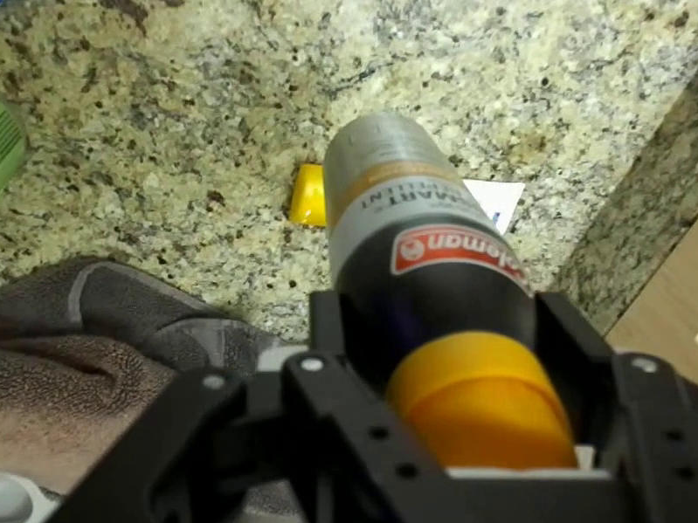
For this image, is the yellow-orange cap at (481, 401) less than 20 cm away from the camera? Answer yes or no. Answer: yes
For this image, is pixel (691, 136) less than 20 cm away from the camera? Answer yes or no. Answer: no
For this image, is pixel (124, 138) less than 88 cm away from the camera? Answer yes or no. Answer: yes
For this image, is pixel (169, 351) less than 83 cm away from the camera? Answer yes or no. Answer: yes
For this image, is pixel (444, 297) less than 27 cm away from the camera? Answer yes or no. Answer: yes
For this image, is pixel (501, 69) less than 60 cm away from the camera? Answer yes or no. Answer: yes
